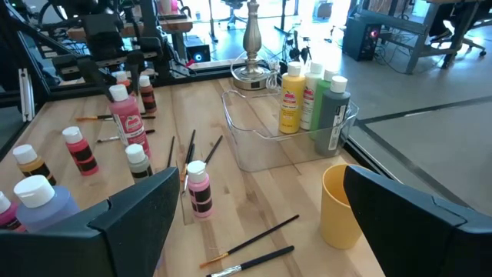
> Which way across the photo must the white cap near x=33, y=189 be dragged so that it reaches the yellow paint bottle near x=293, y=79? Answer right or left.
right
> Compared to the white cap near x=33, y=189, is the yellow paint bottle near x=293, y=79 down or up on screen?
up
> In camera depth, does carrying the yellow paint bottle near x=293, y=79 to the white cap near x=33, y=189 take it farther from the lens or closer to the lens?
closer
